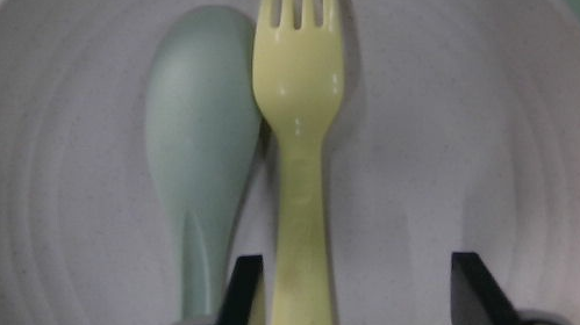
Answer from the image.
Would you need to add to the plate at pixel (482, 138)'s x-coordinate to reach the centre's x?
No
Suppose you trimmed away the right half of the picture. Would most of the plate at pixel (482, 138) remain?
No
